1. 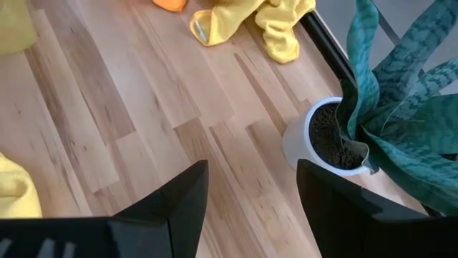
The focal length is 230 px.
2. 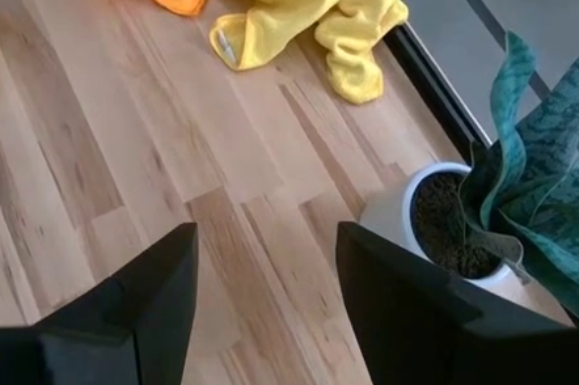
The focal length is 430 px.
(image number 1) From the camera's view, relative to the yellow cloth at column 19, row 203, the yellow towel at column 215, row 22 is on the right.
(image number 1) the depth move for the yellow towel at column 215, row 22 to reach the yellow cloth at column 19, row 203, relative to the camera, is closer
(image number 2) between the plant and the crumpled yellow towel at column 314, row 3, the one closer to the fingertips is the plant.
